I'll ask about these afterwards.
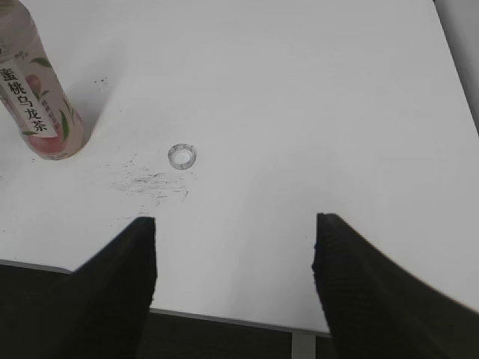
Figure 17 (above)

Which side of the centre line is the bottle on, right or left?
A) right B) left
B
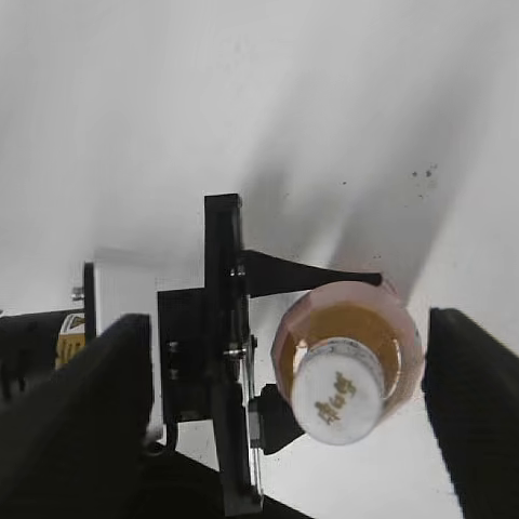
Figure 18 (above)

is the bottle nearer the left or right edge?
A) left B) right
B
